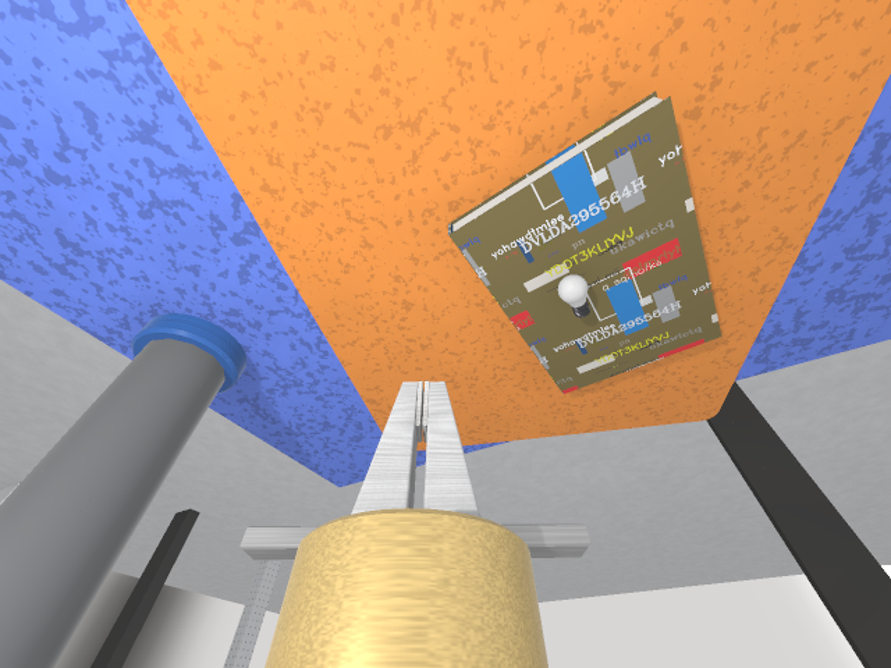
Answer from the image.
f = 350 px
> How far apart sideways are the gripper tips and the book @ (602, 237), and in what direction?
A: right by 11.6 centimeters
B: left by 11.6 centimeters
A
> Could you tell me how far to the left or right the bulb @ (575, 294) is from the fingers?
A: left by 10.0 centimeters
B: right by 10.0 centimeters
B
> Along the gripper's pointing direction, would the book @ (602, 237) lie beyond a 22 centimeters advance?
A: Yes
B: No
B
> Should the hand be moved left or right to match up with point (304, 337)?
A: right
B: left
B
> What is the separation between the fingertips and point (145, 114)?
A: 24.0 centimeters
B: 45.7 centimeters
A
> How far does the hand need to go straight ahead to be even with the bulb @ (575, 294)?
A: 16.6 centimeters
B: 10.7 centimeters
B
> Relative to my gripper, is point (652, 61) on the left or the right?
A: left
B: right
B
